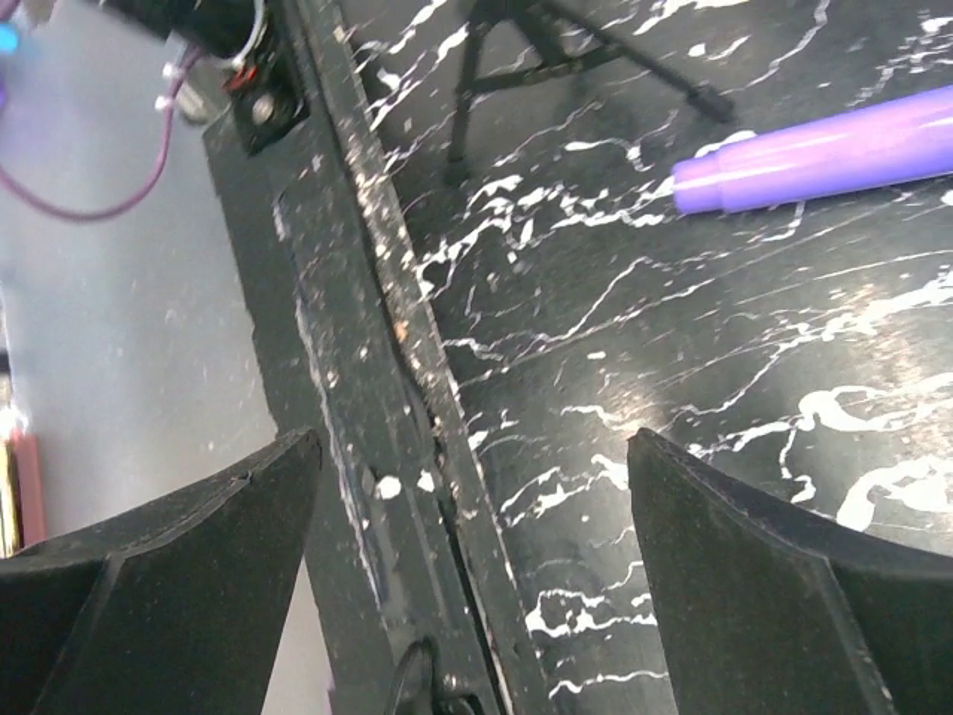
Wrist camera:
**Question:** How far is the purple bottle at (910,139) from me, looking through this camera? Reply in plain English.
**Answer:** The camera's distance to the purple bottle at (910,139) comes out to 8.8 inches.

